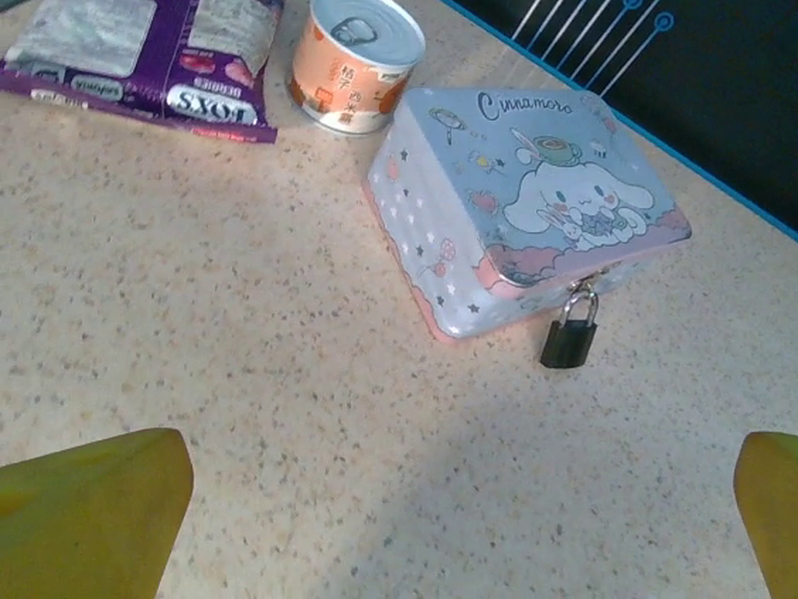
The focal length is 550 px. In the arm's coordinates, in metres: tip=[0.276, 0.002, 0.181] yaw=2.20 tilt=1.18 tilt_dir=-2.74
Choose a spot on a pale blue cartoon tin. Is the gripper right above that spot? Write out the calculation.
Pale blue cartoon tin: pixel (514, 196)
Going straight down, the gripper lands at: (253, 578)
Error right in the image: about 0.081 m
Error up in the image: about 0.176 m
Image right, in the arm's axes = (cos(yaw), sin(yaw)) = (cos(2.20), sin(2.20)) = (-0.589, 0.808)
Image up, in the arm's axes = (-sin(yaw), cos(yaw)) = (-0.808, -0.589)
Move = error right * image right + error up * image up = 0.081 * (-0.589, 0.808) + 0.176 * (-0.808, -0.589) = (-0.190, -0.038) m
Target = tip + move = (0.276, 0.002) + (-0.190, -0.038) = (0.086, -0.036) m
Length of the move = sqrt((-0.190)^2 + (-0.038)^2) = 0.194 m
Lined up (within 0.02 m)? 0.194 >= 0.02, so no
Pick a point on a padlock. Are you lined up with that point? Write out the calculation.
Padlock: pixel (570, 337)
Going straight down, the gripper lands at: (253, 578)
Error right in the image: about 0.151 m
Error up in the image: about 0.135 m
Image right, in the arm's axes = (cos(yaw), sin(yaw)) = (cos(2.20), sin(2.20)) = (-0.589, 0.808)
Image up, in the arm's axes = (-sin(yaw), cos(yaw)) = (-0.808, -0.589)
Move = error right * image right + error up * image up = 0.151 * (-0.589, 0.808) + 0.135 * (-0.808, -0.589) = (-0.198, 0.042) m
Target = tip + move = (0.276, 0.002) + (-0.198, 0.042) = (0.078, 0.044) m
Length of the move = sqrt((-0.198)^2 + 0.042^2) = 0.202 m
Lined up (within 0.02 m)? 0.202 >= 0.02, so no
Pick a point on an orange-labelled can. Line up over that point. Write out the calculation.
Orange-labelled can: pixel (360, 50)
Going straight down, the gripper lands at: (253, 578)
Error right in the image: about -0.011 m, after correcting for the viewing angle (in raw pixels, the point is right of the landing spot)
Error up in the image: about 0.267 m
Image right, in the arm's axes = (cos(yaw), sin(yaw)) = (cos(2.20), sin(2.20)) = (-0.589, 0.808)
Image up, in the arm's axes = (-sin(yaw), cos(yaw)) = (-0.808, -0.589)
Move = error right * image right + error up * image up = -0.011 * (-0.589, 0.808) + 0.267 * (-0.808, -0.589) = (-0.209, -0.166) m
Target = tip + move = (0.276, 0.002) + (-0.209, -0.166) = (0.067, -0.164) m
Length of the move = sqrt((-0.209)^2 + (-0.166)^2) = 0.267 m
Lined up before moving (within 0.02 m)? 0.267 >= 0.02, so no
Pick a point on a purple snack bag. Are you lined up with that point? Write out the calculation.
Purple snack bag: pixel (149, 31)
Going straight down, the gripper lands at: (253, 578)
Error right in the image: about -0.120 m
Error up in the image: about 0.251 m
Image right, in the arm's axes = (cos(yaw), sin(yaw)) = (cos(2.20), sin(2.20)) = (-0.589, 0.808)
Image up, in the arm's axes = (-sin(yaw), cos(yaw)) = (-0.808, -0.589)
Move = error right * image right + error up * image up = -0.120 * (-0.589, 0.808) + 0.251 * (-0.808, -0.589) = (-0.132, -0.245) m
Target = tip + move = (0.276, 0.002) + (-0.132, -0.245) = (0.144, -0.243) m
Length of the move = sqrt((-0.132)^2 + (-0.245)^2) = 0.278 m
Lined up (within 0.02 m)? 0.278 >= 0.02, so no
